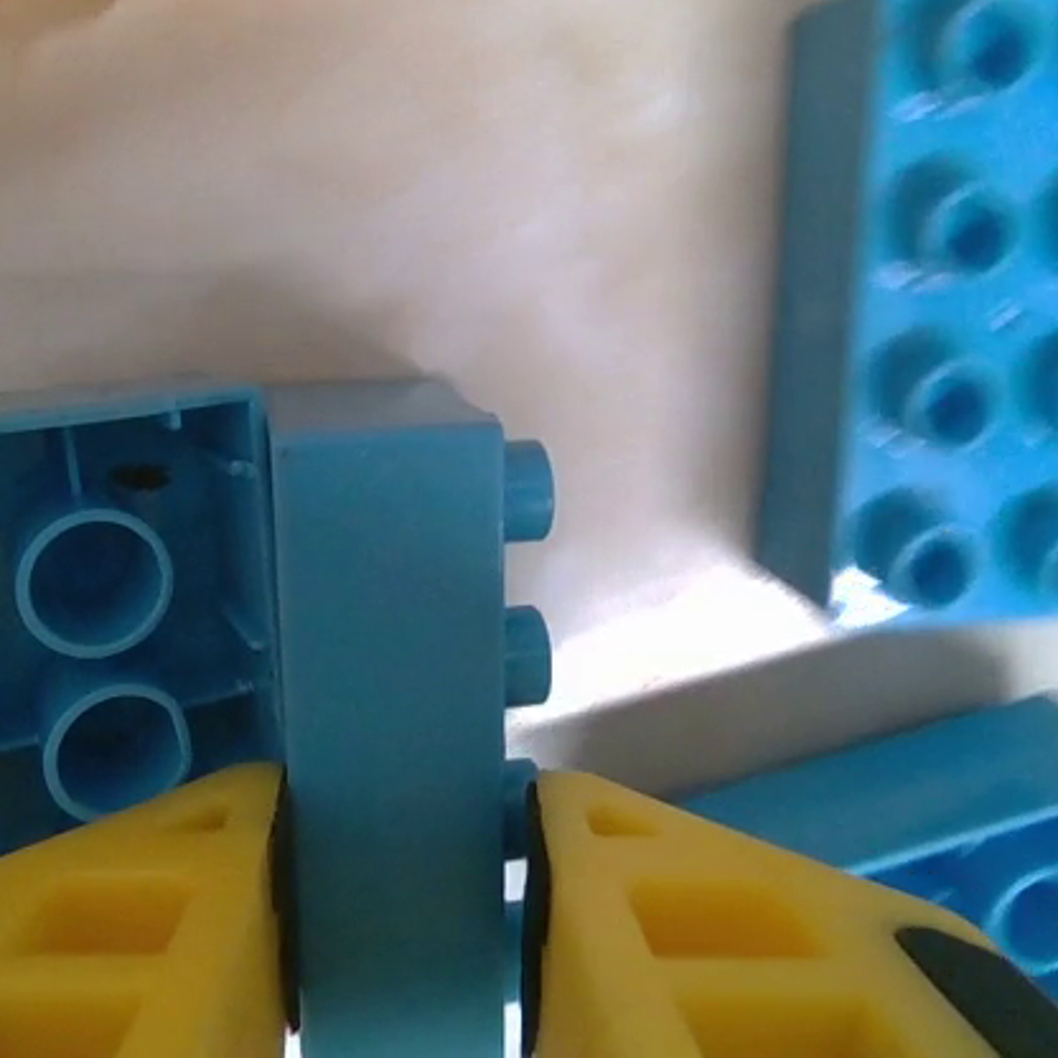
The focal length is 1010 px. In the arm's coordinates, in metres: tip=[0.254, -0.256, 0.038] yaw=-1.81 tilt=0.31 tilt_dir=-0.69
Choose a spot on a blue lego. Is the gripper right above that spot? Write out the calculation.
Blue lego: at (390, 652)
Spot straight below the gripper: (411, 821)
Error right in the picture ≈ -0.003 m
Error up in the picture ≈ 0.021 m
Picture right, in the arm's axes = (cos(yaw), sin(yaw)) = (cos(-1.81), sin(-1.81)) = (-0.237, -0.972)
Picture up, in the arm's axes = (-sin(yaw), cos(yaw)) = (0.972, -0.237)
Move = error right * picture right + error up * picture up = -0.003 * (-0.237, -0.972) + 0.021 * (0.972, -0.237) = (0.021, -0.002) m
New position = tip + move = (0.254, -0.256) + (0.021, -0.002) = (0.275, -0.258) m
Length of the move = sqrt(0.021^2 + (-0.002)^2) = 0.021 m
Lined up (within 0.02 m)? 0.021 >= 0.02, so no
